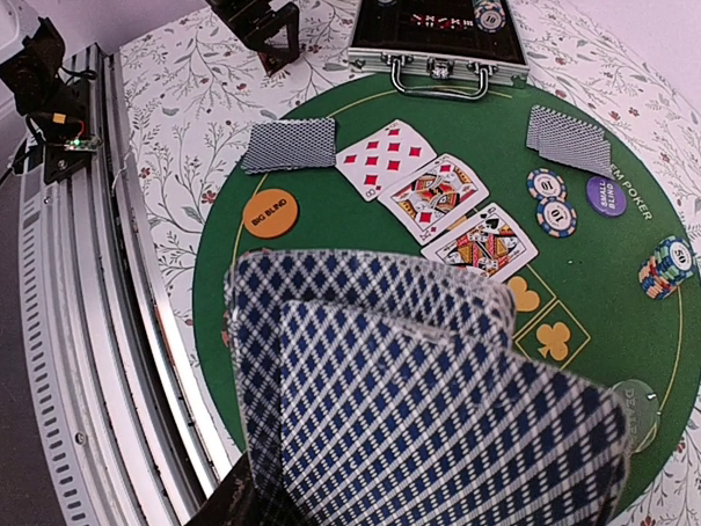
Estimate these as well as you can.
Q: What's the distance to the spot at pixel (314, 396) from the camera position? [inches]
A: Close to 2.6 inches.
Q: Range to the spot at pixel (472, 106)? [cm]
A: Roughly 38.1 centimetres from the viewpoint.
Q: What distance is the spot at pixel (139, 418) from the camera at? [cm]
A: That's 27.2 centimetres.
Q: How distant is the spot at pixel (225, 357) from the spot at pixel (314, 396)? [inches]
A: Roughly 9.6 inches in a straight line.
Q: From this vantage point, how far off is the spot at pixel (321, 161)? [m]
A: Looks like 0.354 metres.
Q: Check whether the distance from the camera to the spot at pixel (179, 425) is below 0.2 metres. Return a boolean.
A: False
